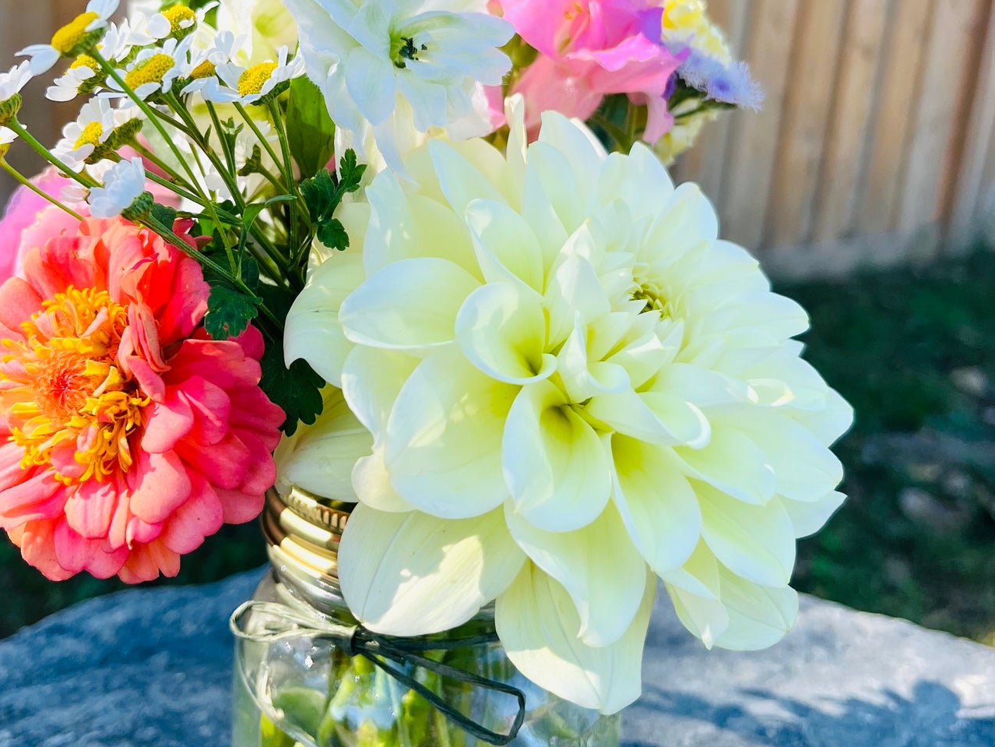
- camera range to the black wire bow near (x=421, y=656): 0.379m.
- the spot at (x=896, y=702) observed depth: 0.554m.
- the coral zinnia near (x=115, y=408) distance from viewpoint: 0.346m.
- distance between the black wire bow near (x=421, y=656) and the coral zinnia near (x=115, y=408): 0.097m.
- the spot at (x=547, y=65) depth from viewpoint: 0.384m.
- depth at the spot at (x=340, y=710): 0.397m.
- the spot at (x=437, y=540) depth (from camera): 0.342m.
